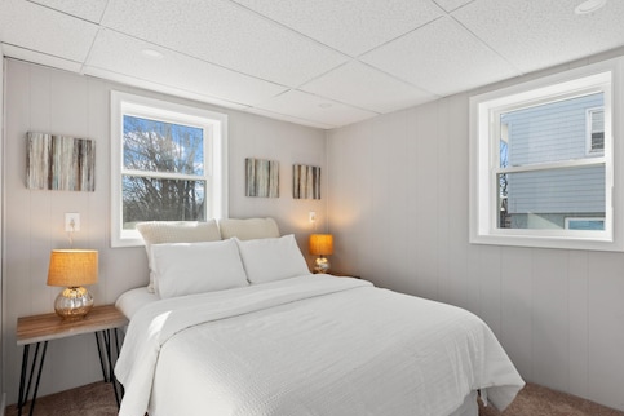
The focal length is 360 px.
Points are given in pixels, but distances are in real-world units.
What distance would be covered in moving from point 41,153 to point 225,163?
1.40m

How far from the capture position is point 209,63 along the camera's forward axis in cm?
256

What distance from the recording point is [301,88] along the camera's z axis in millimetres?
3016

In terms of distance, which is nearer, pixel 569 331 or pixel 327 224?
pixel 569 331

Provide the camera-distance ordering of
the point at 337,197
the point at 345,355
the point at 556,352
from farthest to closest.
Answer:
1. the point at 337,197
2. the point at 556,352
3. the point at 345,355

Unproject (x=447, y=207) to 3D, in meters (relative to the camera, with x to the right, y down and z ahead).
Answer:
(1.22, 0.00, 3.16)

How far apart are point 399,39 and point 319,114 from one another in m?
1.62

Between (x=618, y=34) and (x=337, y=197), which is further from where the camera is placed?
(x=337, y=197)

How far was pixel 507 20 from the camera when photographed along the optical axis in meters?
1.97

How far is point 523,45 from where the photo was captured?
2.25 metres

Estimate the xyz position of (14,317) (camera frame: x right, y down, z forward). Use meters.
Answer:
(-2.02, 0.75, 2.45)

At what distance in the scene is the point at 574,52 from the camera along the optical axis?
7.64ft

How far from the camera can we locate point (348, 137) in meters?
4.15

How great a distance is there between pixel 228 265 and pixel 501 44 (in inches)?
94.9

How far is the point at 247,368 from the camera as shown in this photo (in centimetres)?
142

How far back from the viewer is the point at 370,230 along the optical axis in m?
3.87

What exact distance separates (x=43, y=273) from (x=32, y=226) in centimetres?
34

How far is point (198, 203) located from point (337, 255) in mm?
1709

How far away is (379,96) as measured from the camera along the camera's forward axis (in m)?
3.18

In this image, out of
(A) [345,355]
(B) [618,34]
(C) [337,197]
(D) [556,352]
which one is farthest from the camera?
(C) [337,197]

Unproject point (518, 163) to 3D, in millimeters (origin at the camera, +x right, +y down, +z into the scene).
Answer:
(1724, -367, 2943)

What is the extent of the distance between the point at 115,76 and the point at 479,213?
10.1 ft
